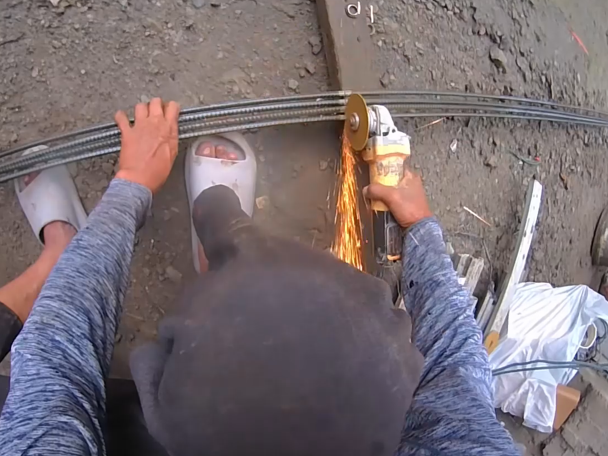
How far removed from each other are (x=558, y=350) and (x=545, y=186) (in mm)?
523

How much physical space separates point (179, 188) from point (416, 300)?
437 millimetres

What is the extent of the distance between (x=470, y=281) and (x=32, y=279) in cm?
92.7

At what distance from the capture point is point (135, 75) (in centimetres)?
49.6

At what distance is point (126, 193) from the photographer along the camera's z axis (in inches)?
14.10

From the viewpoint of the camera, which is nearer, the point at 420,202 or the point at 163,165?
the point at 163,165

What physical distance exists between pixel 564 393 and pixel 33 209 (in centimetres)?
132.3

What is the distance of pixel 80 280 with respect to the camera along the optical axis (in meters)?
0.26

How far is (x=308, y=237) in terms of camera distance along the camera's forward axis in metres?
0.67

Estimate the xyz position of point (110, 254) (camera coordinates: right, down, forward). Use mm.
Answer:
(-195, 27, 305)

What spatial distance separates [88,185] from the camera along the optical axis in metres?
0.52

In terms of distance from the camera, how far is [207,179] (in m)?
0.53

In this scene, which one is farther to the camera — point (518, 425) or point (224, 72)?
point (518, 425)

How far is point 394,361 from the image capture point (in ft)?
0.39

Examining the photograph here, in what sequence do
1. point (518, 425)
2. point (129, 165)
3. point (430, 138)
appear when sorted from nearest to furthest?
point (129, 165) < point (430, 138) < point (518, 425)

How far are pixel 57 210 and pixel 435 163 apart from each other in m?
0.78

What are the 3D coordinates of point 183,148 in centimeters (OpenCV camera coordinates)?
(-20.7, -13.9, 55.6)

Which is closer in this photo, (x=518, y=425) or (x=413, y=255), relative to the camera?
(x=413, y=255)

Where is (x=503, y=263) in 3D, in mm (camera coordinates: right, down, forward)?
(631, 108, 941)

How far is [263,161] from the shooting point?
60.9cm

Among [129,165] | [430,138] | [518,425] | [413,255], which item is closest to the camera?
[129,165]

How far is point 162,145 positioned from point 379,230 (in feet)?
1.18

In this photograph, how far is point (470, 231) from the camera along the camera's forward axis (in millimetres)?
843
